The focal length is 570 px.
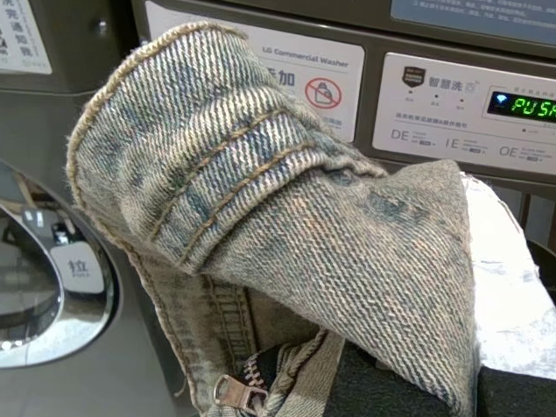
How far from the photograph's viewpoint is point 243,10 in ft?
1.594

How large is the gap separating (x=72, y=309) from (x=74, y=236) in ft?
0.545

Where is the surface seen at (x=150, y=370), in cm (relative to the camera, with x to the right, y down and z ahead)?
(-21.3, 27.6, 103.9)

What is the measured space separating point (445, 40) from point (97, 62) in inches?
13.51

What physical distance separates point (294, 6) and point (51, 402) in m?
0.964

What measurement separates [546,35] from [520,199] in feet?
0.632

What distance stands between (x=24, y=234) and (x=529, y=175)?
632mm

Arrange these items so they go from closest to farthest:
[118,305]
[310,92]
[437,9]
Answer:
[437,9], [310,92], [118,305]

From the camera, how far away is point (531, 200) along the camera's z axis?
56.3 cm

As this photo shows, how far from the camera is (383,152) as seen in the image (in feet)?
1.809

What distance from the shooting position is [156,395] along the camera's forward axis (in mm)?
1109

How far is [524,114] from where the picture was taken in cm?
48.4

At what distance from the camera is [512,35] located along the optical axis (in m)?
0.433

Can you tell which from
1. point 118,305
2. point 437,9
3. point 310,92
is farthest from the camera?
point 118,305

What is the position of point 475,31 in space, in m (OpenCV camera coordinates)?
(0.155, -0.141, 0.439)

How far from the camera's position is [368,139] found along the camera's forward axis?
0.546 metres

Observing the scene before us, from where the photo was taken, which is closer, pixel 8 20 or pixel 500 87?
pixel 500 87

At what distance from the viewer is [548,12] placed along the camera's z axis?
412mm

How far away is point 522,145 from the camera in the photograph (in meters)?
0.508

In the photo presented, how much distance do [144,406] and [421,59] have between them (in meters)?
0.914

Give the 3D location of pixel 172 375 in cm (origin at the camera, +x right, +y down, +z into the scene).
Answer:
(-17.7, 28.8, 104.5)
